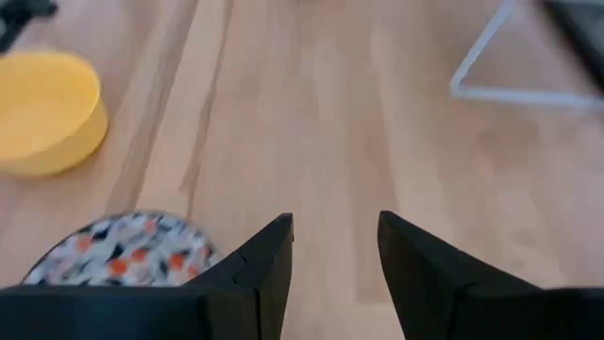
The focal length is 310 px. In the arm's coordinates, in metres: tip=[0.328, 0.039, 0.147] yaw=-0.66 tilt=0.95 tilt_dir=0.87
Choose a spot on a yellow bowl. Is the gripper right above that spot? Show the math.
Yellow bowl: pixel (53, 114)
Where the gripper would land: (305, 304)
Gap right in the image: about -0.248 m
Gap up in the image: about 0.165 m
Image right, in the arm's axes = (cos(yaw), sin(yaw)) = (cos(-0.66), sin(-0.66)) = (0.790, -0.613)
Image up, in the arm's axes = (-sin(yaw), cos(yaw)) = (0.613, 0.790)
Move = gap right * image right + gap up * image up = -0.248 * (0.790, -0.613) + 0.165 * (0.613, 0.790) = (-0.095, 0.282) m
New position = tip + move = (0.328, 0.039) + (-0.095, 0.282) = (0.233, 0.321) m
Length of the move = sqrt((-0.095)^2 + 0.282^2) = 0.298 m
Lined up (within 0.02 m)? 0.298 >= 0.02, so no
